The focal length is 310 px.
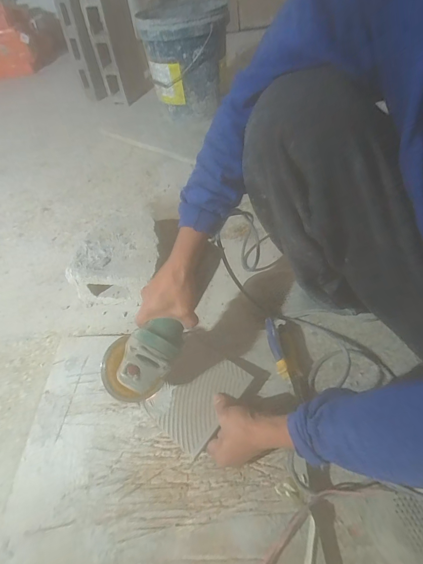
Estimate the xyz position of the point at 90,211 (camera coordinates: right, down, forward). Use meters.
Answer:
(-0.365, -0.216, 0.923)

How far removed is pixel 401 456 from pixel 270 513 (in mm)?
227

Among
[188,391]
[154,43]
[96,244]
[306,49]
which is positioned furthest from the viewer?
[154,43]

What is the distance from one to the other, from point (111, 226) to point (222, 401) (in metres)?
0.453

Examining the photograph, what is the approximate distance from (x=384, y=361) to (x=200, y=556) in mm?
408

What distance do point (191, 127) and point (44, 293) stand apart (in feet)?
2.573

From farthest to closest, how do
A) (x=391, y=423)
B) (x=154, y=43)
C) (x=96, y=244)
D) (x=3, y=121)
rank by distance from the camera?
(x=3, y=121), (x=154, y=43), (x=96, y=244), (x=391, y=423)

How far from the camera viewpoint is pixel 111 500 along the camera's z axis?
45.2 cm

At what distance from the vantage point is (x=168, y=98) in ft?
3.649

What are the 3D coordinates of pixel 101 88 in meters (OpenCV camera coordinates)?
(-0.529, -0.937, 1.446)

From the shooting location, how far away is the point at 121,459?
0.484 metres

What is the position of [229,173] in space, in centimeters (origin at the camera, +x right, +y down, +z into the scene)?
(2.3, -13.8, 38.8)

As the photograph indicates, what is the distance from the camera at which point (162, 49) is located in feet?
3.212

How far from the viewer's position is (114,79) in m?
1.332

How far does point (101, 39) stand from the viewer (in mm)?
1224

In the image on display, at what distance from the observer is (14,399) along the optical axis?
0.576 m

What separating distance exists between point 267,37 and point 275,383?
18.75 inches

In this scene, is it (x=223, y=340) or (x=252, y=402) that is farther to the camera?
(x=223, y=340)

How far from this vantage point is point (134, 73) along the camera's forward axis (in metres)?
1.394

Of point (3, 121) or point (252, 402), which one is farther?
point (3, 121)

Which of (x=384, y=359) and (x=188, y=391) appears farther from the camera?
(x=384, y=359)

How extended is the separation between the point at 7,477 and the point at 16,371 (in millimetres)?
183

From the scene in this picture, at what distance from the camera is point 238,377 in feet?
1.704
